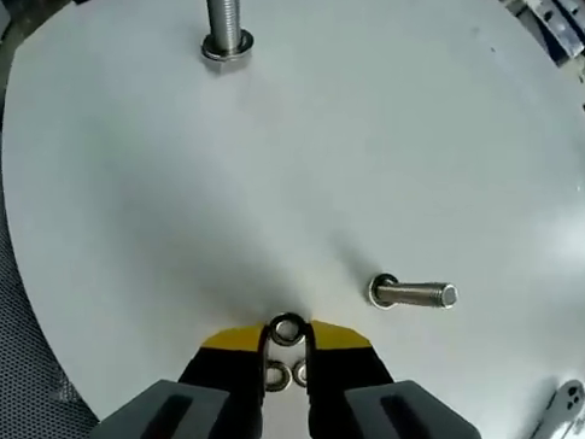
**Please verify whether the lens is less than 200 millimeters from the washer seen at (286, 331).
[A] Yes
[B] No**
A

**Please verify whether the lens is less than 300 millimeters from the tabletop seen at (352, 138).
[A] Yes
[B] No**
A

**Please verify whether the lens is less than 200 millimeters from the stud seen at (224, 19).
[A] No
[B] Yes**
B

**Please verify whether the lens is less than 67 millimeters from the surface at (106, 333).
[A] Yes
[B] No**
B

**Please verify whether the lens is less than 200 millimeters from the surface at (174, 376).
[A] Yes
[B] No**
A

**Please verify whether the lens is less than 300 millimeters from the surface at (243, 47).
[A] No
[B] Yes**
B

**Which of the two, the surface at (347, 62) or the surface at (100, 386), is further from the camera?
[A] the surface at (100, 386)
[B] the surface at (347, 62)**
B

